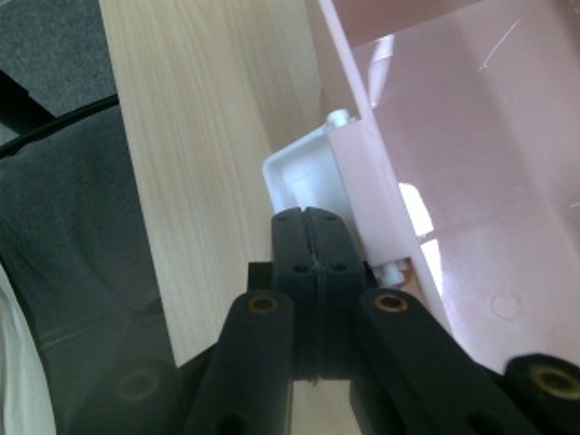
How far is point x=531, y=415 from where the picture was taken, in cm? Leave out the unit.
5.6
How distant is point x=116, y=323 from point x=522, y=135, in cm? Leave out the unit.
31.9
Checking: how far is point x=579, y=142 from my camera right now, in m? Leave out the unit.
0.199
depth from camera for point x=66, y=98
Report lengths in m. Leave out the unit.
1.034
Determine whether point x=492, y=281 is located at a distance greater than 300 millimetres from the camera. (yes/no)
no
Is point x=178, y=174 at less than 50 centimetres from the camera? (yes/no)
yes
